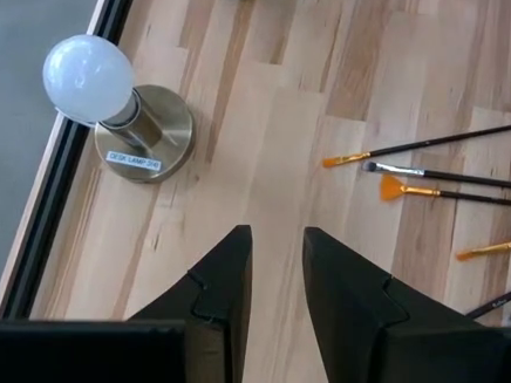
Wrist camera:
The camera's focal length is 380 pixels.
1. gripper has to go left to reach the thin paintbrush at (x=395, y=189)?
No.
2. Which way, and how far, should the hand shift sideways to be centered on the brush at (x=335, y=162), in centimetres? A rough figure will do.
Right 7 cm.
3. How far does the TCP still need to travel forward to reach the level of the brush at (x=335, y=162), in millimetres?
236 mm.
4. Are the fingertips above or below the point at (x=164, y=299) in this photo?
Above.
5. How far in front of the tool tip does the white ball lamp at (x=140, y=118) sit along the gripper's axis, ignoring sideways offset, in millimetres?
213 mm.
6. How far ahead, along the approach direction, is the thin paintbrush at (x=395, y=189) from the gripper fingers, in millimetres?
215 mm.
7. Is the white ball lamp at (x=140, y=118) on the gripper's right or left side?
Left.
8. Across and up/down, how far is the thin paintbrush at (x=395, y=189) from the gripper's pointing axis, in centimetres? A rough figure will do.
Right 12 cm, down 6 cm.
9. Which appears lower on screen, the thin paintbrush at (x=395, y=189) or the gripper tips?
The gripper tips.
